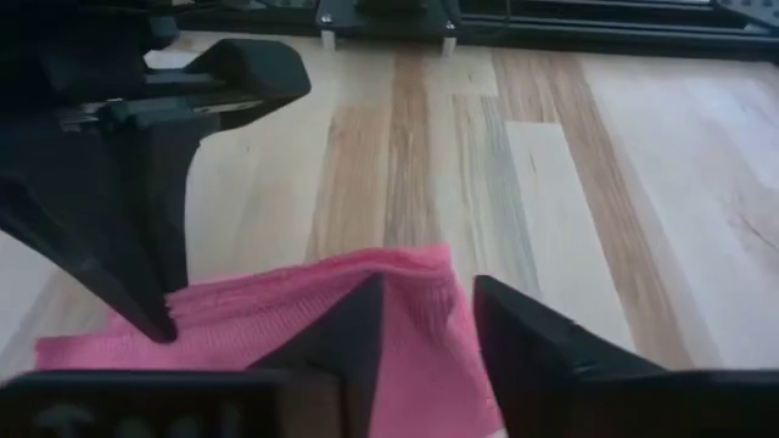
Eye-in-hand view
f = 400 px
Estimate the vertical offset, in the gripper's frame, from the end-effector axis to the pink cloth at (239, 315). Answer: Down 31mm.
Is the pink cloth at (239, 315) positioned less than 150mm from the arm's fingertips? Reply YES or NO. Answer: YES.
